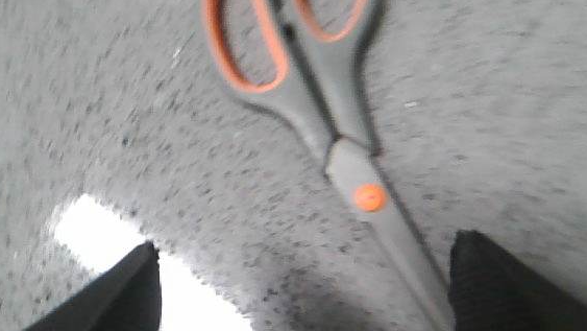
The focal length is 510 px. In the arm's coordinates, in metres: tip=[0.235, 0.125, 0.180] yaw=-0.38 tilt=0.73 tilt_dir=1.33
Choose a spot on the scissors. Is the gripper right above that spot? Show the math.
Scissors: pixel (314, 92)
Spot straight below the gripper: (337, 293)
Error right in the picture ~ -0.005 m
Error up in the picture ~ 0.074 m
Picture right, in the arm's axes = (cos(yaw), sin(yaw)) = (cos(-0.38), sin(-0.38)) = (0.929, -0.371)
Picture up, in the arm's axes = (-sin(yaw), cos(yaw)) = (0.371, 0.929)
Move = error right * picture right + error up * picture up = -0.005 * (0.929, -0.371) + 0.074 * (0.371, 0.929) = (0.023, 0.071) m
New position = tip + move = (0.235, 0.125) + (0.023, 0.071) = (0.258, 0.196) m
Length of the move = sqrt(0.023**2 + 0.071**2) = 0.075 m
Lined up (within 0.02 m)? 0.075 >= 0.02, so no
